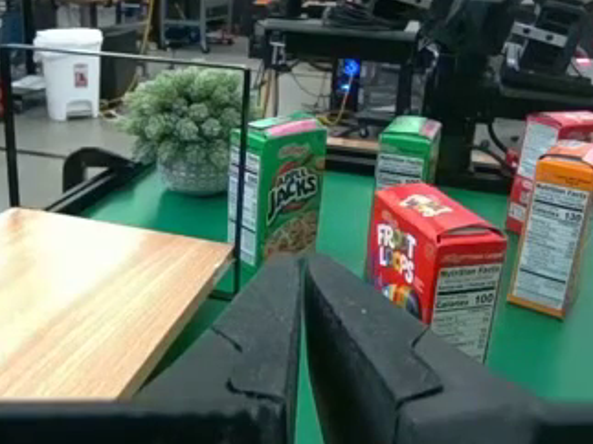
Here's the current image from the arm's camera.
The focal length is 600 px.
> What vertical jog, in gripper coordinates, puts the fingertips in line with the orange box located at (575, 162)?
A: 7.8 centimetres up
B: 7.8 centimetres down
B
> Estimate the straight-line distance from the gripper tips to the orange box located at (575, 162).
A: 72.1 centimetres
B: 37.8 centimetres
B
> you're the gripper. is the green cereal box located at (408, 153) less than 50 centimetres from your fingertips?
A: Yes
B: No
A
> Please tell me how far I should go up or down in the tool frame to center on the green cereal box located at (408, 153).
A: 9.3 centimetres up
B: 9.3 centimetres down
B
